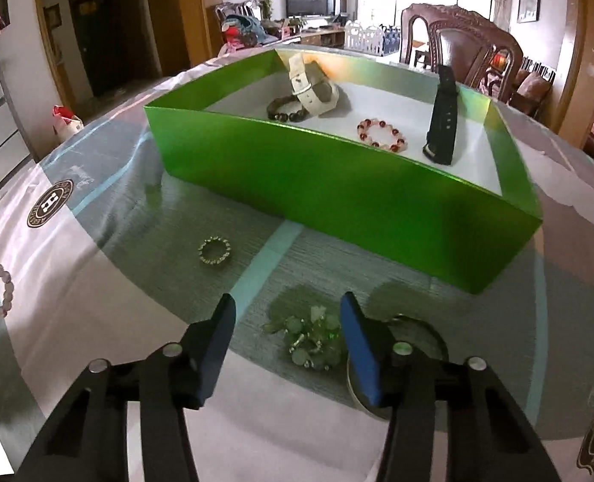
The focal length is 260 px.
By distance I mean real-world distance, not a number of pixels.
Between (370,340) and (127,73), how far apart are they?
17.086 feet

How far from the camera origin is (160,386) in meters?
0.06

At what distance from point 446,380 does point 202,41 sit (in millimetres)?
3485

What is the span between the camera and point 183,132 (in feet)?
0.53

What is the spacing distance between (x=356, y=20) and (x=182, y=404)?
6163mm

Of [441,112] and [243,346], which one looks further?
[441,112]

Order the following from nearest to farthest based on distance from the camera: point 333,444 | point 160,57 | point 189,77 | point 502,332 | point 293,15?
point 333,444, point 502,332, point 189,77, point 160,57, point 293,15

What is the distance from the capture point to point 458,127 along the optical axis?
0.23m

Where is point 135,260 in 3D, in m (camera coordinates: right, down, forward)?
(-0.114, 0.014, 0.161)

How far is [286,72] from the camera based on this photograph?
29.1 cm

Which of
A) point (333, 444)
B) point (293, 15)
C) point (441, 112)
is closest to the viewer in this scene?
point (333, 444)

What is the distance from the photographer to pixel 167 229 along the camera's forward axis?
17.8 centimetres

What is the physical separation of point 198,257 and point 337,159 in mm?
107

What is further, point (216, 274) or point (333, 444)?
point (216, 274)

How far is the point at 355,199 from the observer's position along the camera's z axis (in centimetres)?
13.8

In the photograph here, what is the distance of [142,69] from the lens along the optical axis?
10.089 feet

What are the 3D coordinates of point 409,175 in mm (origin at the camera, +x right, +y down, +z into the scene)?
(52, -30, 110)

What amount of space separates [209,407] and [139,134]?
32.6 centimetres

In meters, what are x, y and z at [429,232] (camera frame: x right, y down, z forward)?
(0.071, -0.004, 0.128)

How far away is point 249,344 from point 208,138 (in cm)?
12.9

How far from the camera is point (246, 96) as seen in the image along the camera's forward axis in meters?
0.27

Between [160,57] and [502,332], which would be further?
[160,57]

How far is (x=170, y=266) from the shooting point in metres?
0.16
